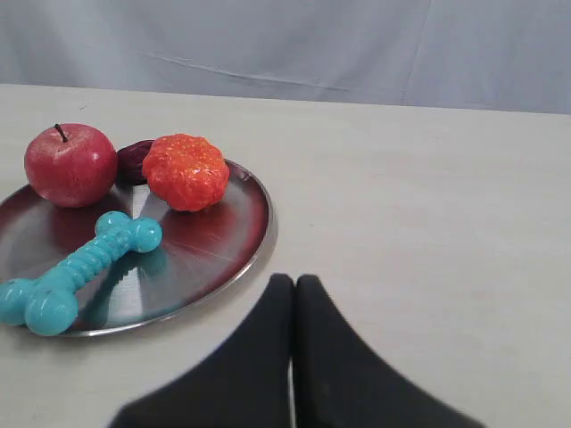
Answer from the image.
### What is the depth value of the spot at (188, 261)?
38.0 cm

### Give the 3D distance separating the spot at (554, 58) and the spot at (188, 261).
93.7 cm

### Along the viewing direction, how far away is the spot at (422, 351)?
31.1 cm

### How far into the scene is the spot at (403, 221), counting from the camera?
43.1 cm

